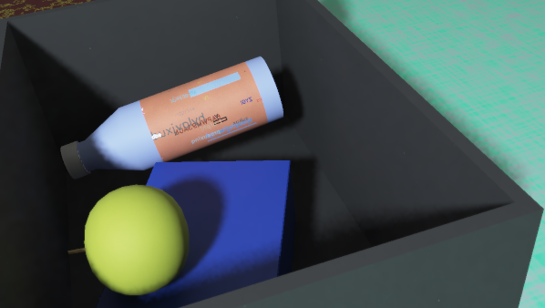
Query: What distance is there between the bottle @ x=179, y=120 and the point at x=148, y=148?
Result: 35 mm
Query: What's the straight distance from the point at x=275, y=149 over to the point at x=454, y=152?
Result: 304 mm
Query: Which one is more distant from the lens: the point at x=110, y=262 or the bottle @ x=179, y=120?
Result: the bottle @ x=179, y=120
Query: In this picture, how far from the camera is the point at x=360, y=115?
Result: 422 mm
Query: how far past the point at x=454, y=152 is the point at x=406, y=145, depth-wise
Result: 54 mm
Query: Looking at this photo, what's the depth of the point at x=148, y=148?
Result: 468 mm
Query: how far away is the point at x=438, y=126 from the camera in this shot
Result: 315 mm
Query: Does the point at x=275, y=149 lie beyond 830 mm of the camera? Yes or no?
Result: no
